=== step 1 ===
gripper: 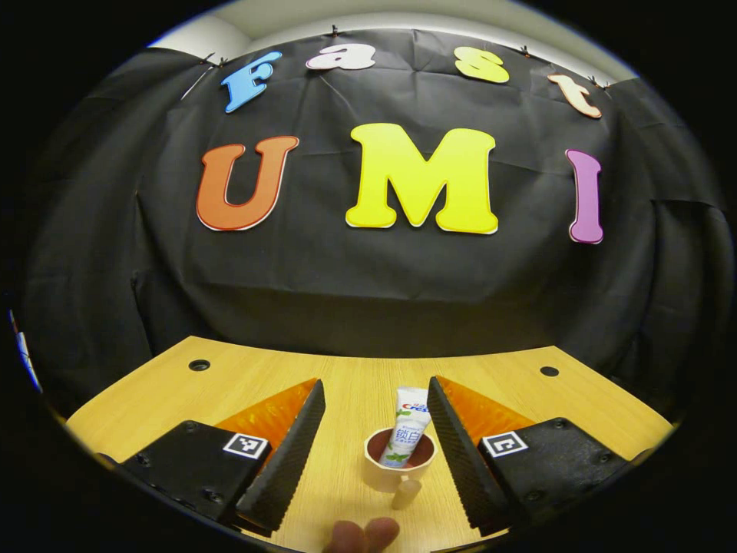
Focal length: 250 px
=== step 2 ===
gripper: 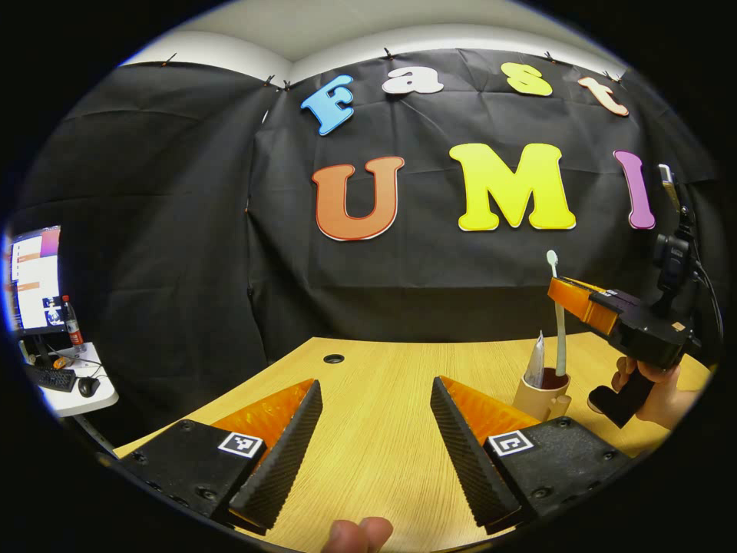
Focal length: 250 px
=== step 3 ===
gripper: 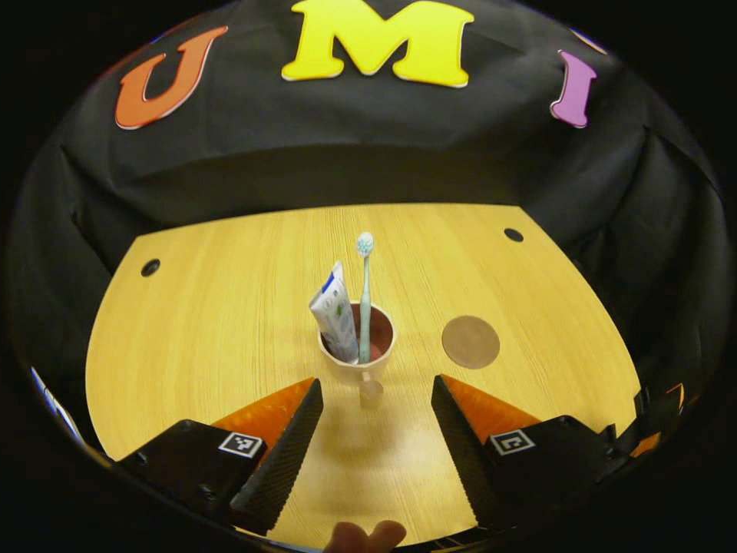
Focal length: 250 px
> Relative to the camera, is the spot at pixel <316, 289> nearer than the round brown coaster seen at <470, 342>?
no
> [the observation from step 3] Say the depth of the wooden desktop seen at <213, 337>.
30.8cm
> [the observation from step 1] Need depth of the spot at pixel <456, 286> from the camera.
57.4cm
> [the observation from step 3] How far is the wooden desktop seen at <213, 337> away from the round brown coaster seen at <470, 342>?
38.3cm
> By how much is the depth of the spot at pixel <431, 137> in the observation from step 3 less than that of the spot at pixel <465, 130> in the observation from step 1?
7.9cm
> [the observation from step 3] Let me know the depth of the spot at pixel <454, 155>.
48.8cm
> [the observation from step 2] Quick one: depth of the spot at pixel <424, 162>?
69.1cm
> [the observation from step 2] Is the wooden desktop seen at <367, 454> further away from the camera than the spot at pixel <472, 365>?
no
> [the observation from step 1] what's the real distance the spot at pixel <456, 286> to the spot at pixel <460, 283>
1.3cm
